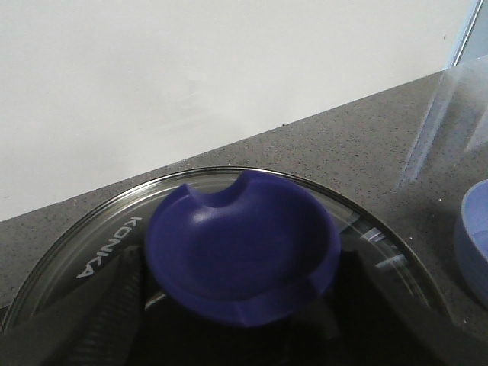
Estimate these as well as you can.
Query: Looking at the image, is the light-blue bowl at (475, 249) situated on the gripper's left or right?
Result: right
Query: What forward advance puts the fingertips level with the light-blue bowl? Answer in metres.
Result: 0.153 m
